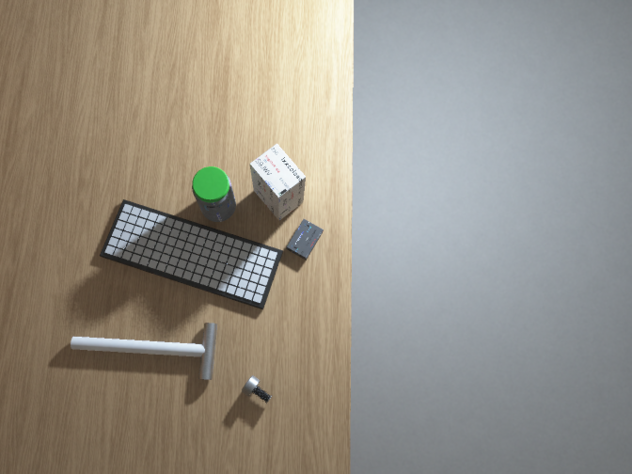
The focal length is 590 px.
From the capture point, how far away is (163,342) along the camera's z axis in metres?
1.169

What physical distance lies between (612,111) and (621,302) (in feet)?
2.379

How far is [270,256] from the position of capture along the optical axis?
1.228 metres

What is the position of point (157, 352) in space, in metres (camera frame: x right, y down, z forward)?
(-0.314, 0.228, 1.162)

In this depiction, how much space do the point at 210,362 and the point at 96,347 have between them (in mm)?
227

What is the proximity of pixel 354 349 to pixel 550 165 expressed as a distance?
98.8 cm

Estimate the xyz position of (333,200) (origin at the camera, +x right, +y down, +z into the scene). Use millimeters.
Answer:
(37, -79, 1284)

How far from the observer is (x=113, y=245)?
47.99 inches

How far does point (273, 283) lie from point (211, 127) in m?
0.380

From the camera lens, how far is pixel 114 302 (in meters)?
1.204

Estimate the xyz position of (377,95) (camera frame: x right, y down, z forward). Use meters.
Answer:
(0.229, -0.528, 2.204)

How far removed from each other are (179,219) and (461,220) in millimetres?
1174

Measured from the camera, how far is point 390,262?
204.4 cm

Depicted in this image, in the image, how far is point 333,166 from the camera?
1.303 meters

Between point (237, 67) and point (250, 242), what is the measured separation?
420mm

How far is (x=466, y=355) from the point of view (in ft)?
6.487

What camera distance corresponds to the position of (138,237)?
4.016 feet

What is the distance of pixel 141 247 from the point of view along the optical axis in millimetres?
1218
